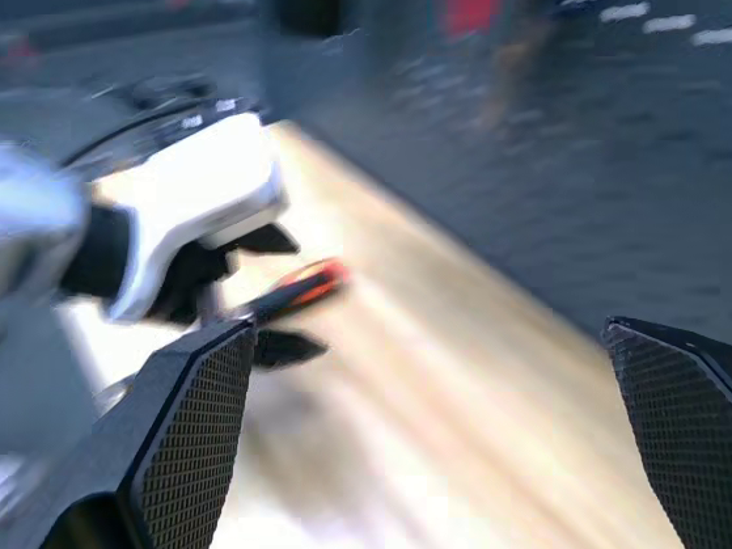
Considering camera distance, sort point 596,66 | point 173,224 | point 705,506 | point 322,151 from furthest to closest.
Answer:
point 322,151, point 596,66, point 173,224, point 705,506

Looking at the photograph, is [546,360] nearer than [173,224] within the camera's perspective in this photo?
No

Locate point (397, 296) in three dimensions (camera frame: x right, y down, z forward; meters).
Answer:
(0.025, 0.018, 0.406)

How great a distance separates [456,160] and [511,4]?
0.120 m

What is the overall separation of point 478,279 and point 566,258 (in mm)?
90

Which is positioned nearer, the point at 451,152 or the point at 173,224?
the point at 173,224

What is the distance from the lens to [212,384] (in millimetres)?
80

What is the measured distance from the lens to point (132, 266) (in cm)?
22.6

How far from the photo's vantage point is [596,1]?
0.803 ft

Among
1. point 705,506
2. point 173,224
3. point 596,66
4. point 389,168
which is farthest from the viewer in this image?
point 389,168

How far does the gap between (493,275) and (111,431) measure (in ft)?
1.214

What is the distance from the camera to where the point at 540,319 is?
37.8cm

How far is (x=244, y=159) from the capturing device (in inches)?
8.68

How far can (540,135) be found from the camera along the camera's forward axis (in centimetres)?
30.9

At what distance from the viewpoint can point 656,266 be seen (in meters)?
0.282

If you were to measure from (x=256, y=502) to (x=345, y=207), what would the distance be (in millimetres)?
292

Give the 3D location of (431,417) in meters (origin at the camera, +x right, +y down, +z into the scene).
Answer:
(0.042, 0.091, 0.325)

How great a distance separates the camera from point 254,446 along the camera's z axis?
1.022ft

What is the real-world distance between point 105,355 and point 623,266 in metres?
0.348

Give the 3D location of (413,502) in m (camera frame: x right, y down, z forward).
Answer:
(0.027, 0.128, 0.285)

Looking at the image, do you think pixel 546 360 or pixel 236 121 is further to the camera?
pixel 546 360

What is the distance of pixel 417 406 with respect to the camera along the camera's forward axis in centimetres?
33.1

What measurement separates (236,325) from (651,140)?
24.1cm
